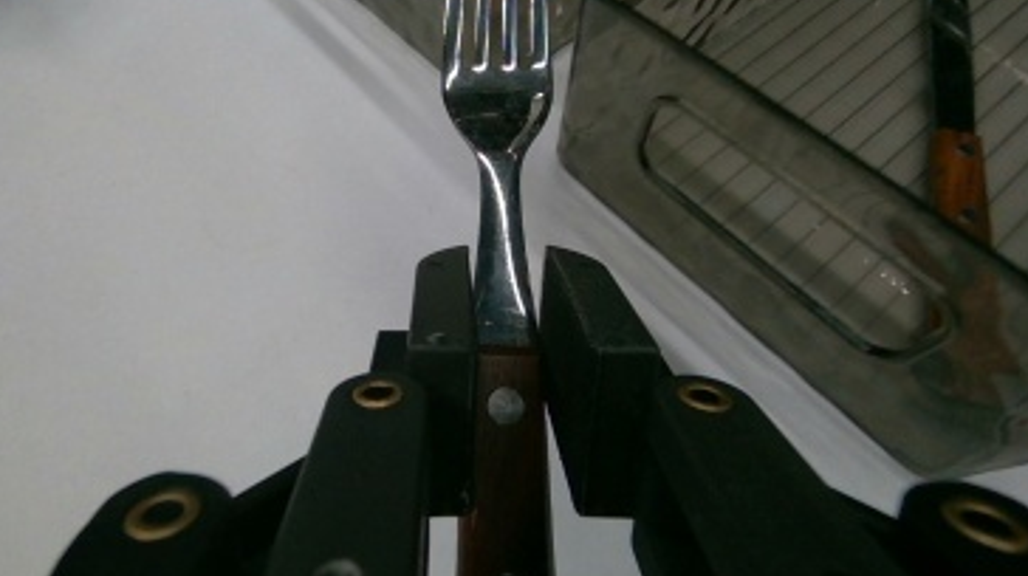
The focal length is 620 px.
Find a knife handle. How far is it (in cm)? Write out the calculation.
Location: (955, 148)
Edges: (934, 191), (985, 185)
Size in pixels = √((985 - 934)² + (191 - 185)²) = 51 px
Physical size ≈ 1.6 cm
Distance = focal length · physical size / size in pixels = 620 · 1.6 / 51 = 19.5 cm
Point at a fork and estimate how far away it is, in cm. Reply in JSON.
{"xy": [495, 69], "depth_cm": 11.7}
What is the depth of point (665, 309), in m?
0.19
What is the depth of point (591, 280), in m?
0.09
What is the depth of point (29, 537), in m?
0.17
